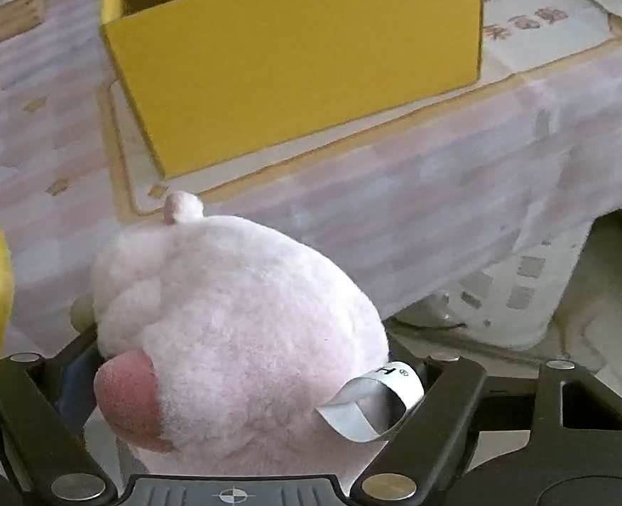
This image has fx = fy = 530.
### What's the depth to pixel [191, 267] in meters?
0.108 m

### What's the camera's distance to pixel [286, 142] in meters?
0.346 m

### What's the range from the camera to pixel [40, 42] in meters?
0.530 m

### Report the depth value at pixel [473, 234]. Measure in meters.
0.412 m

